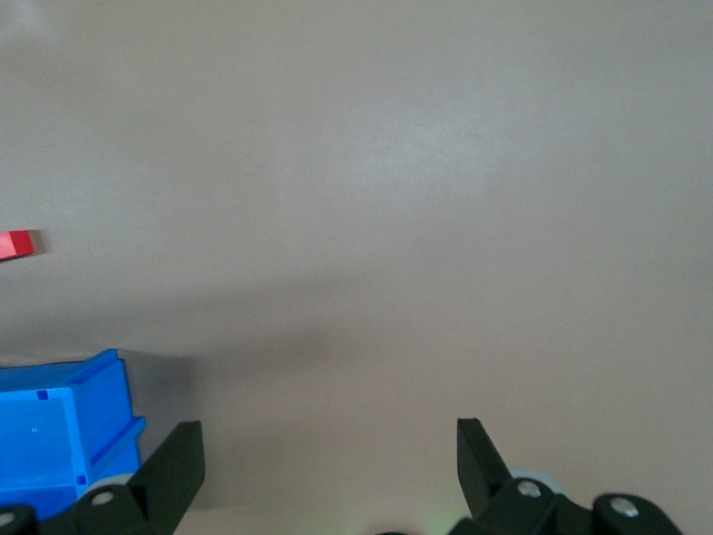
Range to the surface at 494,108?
~61.4 cm

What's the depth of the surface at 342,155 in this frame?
~62.6 cm

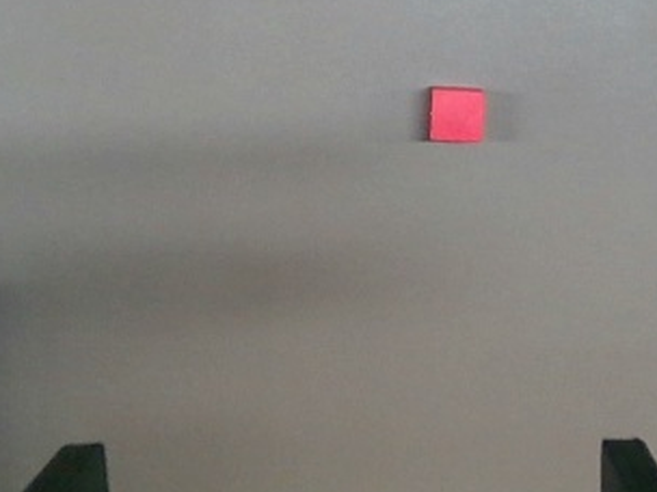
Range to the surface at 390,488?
~67.2 cm

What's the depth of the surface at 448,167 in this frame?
~59.8 cm

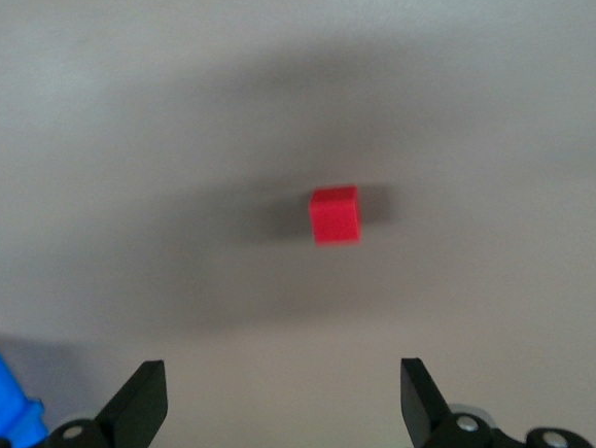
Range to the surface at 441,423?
~10.8 cm

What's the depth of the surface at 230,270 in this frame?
~38.8 cm

